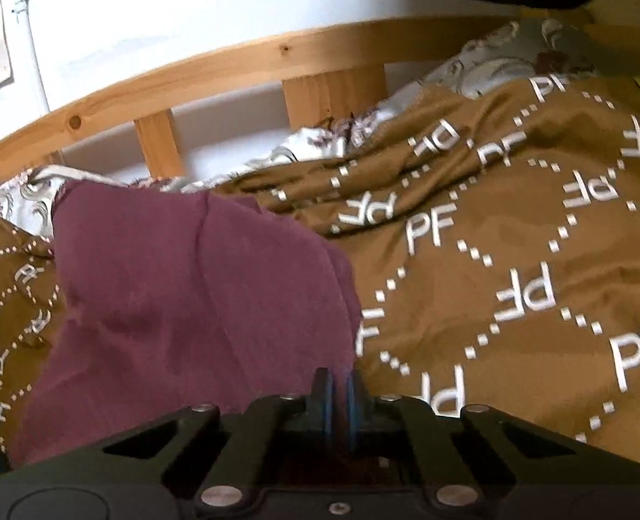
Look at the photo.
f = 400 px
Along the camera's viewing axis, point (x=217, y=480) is 5.9 cm out.
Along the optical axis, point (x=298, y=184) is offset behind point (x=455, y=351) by 8.3 cm.
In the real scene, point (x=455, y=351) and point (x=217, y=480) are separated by 15.7 cm, point to point.
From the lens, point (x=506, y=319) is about 18.6 cm away.
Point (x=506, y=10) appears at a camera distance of 42.2 cm.
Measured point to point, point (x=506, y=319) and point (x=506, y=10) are 46.4 cm apart.
